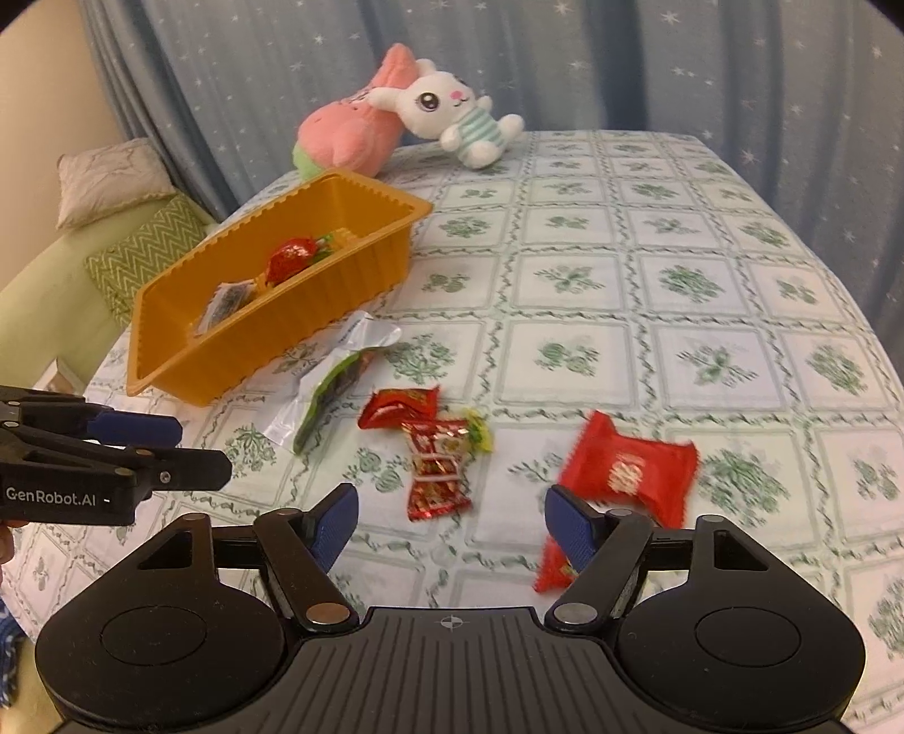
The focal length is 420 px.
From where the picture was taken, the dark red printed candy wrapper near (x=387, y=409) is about 24.1 cm away.
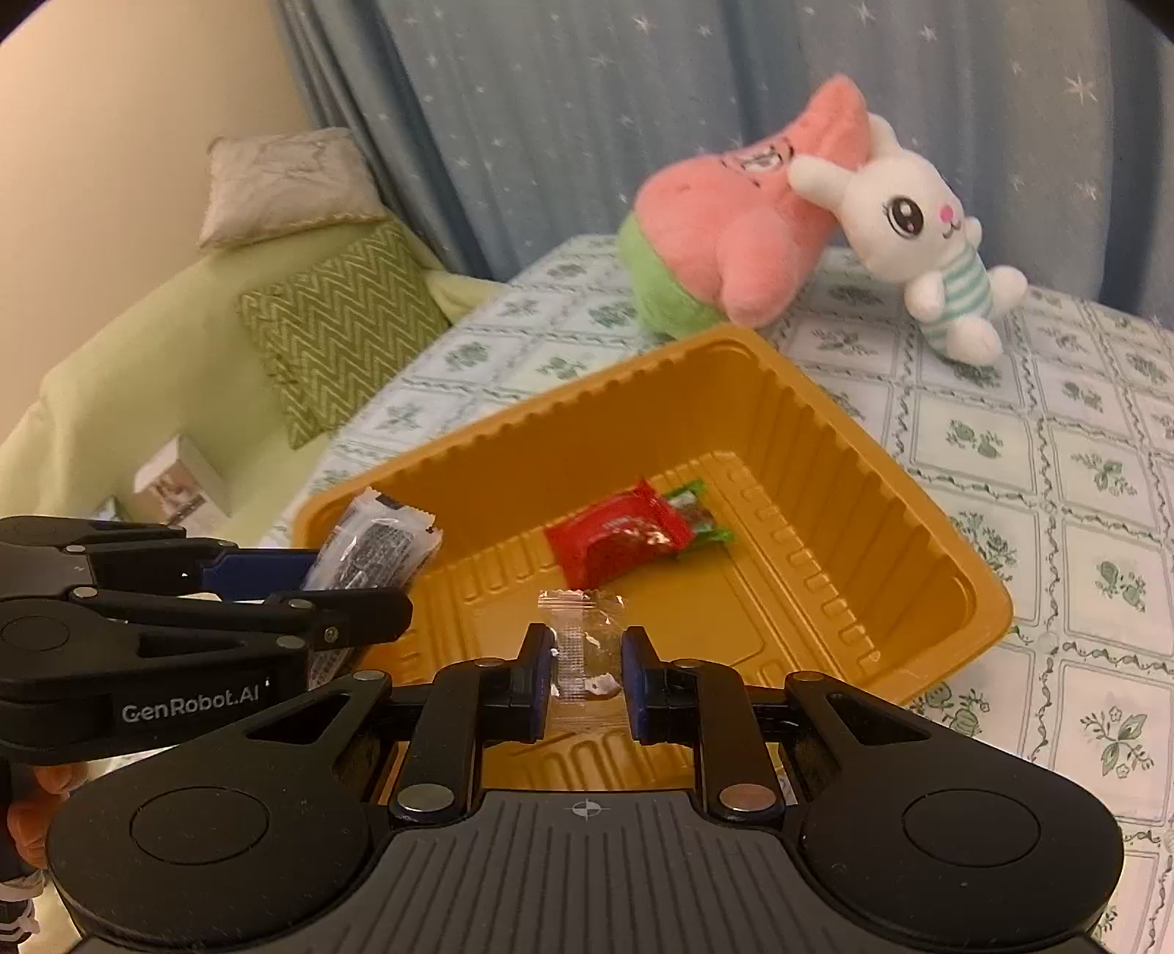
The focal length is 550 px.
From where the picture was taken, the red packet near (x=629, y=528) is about 25.7 cm away.
